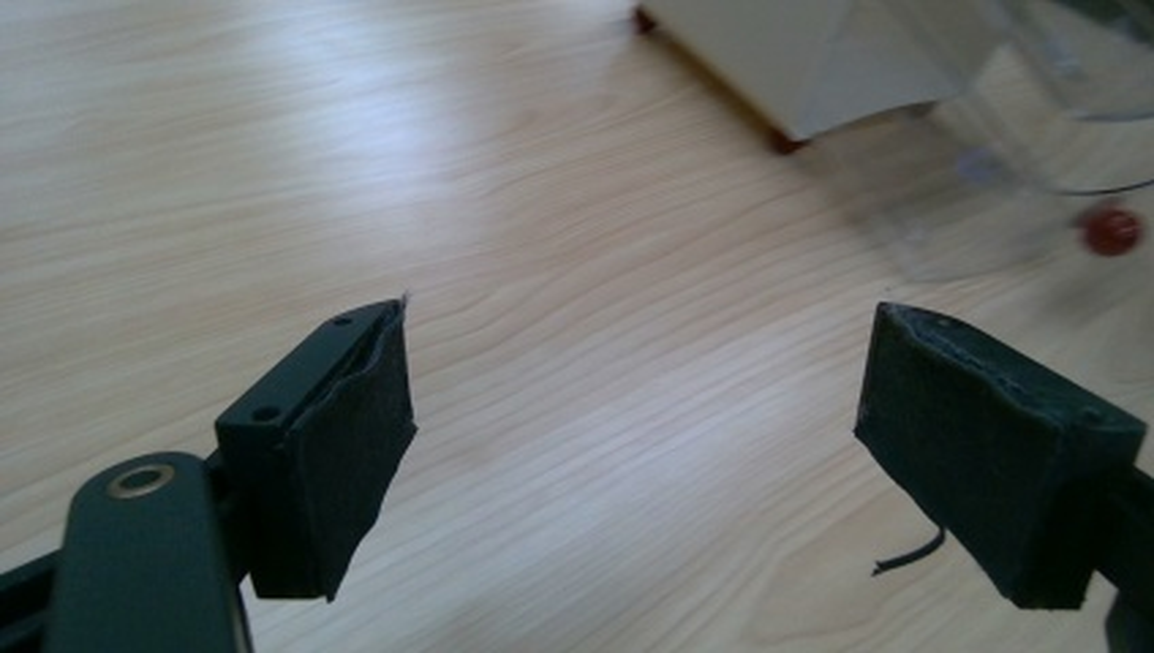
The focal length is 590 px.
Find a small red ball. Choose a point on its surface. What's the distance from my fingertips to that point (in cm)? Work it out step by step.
Where the fingertips would meet: pixel (629, 337), depth ≈ 11.2 cm
Small red ball: pixel (1111, 224), depth ≈ 20.8 cm
Forward = object depth − fingertip depth = 20.8 − 11.2 = 9.6 cm
Right of the fingertips ≈ 18.0 cm
Down from the fingertips ≈ -3.8 cm
Total distance = √(forward² + right² + down²) = √(9.6² + 18.0² + (-3.8)²) = 20.8 cm
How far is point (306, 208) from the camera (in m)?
0.223
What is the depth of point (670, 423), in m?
0.184
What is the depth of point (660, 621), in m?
0.148
